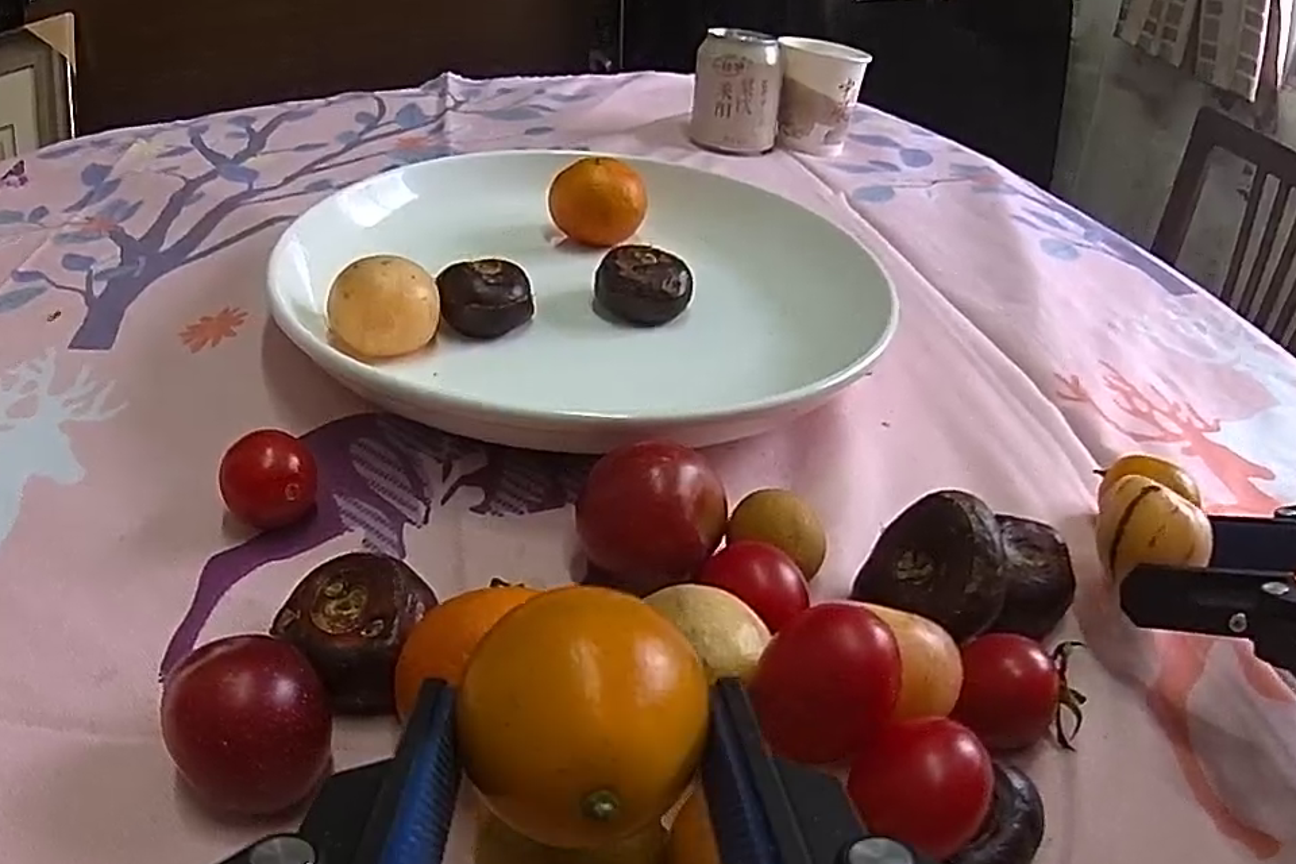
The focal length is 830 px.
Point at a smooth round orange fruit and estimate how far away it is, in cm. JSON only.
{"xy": [586, 697], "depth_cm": 10.2}
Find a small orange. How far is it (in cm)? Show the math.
Position in the image: (601, 204)
Endpoints: (548, 202), (645, 202)
Span in the image = 645 - 548 = 97 px
Real span ≈ 4.7 cm
Depth = focal length · real span / span in the image = 830 · 4.7 / 97 = 40.2 cm
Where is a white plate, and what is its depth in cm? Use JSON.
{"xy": [795, 307], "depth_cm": 34.9}
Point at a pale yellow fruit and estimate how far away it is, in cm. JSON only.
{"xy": [728, 636], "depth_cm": 16.9}
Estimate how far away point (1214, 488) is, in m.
0.277
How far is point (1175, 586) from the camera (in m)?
0.183
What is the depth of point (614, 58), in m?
1.230
